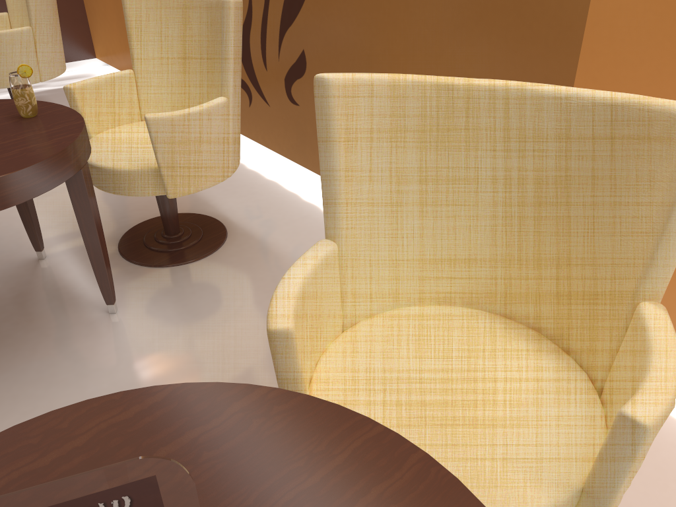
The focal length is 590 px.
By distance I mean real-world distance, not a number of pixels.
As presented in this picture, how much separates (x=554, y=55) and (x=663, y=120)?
0.82 m

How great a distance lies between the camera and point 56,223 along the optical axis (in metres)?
2.78

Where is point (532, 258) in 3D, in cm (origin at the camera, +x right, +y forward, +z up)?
(43, 129, -1)

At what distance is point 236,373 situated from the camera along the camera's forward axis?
6.20 feet

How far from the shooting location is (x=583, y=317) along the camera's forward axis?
1220 millimetres

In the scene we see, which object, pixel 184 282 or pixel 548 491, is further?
pixel 184 282

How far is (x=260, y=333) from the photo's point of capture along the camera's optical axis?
6.76ft

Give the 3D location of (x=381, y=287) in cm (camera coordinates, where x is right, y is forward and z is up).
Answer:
(10, 138, -8)

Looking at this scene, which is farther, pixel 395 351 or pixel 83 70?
pixel 83 70

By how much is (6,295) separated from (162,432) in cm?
180

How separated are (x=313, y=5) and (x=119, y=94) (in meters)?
0.93

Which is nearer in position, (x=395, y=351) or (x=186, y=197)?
(x=395, y=351)

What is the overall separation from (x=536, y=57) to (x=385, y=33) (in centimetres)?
69

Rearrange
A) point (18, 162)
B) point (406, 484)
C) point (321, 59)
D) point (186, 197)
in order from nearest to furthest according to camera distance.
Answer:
point (406, 484)
point (18, 162)
point (321, 59)
point (186, 197)

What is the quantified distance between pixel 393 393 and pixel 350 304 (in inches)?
9.8

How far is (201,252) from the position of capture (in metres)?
2.52

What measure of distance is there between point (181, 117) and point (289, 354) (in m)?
1.28

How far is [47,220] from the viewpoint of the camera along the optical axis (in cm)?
281

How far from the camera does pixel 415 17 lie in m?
2.12

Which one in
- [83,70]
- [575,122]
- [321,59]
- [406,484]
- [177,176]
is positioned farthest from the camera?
[83,70]

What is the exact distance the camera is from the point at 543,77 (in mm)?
1794

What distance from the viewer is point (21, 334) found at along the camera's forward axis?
207 centimetres

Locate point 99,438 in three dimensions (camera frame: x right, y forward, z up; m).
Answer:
(-0.33, 0.81, -0.25)
